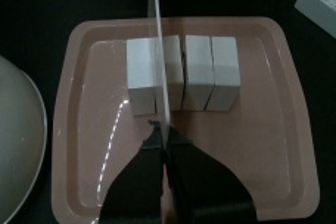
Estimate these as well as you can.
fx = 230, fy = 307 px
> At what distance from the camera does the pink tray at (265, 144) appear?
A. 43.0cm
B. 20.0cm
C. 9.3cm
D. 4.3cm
B. 20.0cm
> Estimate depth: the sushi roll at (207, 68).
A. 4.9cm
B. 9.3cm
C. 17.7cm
C. 17.7cm
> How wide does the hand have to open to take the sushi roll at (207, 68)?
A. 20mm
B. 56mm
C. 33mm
A. 20mm
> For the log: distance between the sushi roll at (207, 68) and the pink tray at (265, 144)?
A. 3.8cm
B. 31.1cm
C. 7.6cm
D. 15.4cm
C. 7.6cm
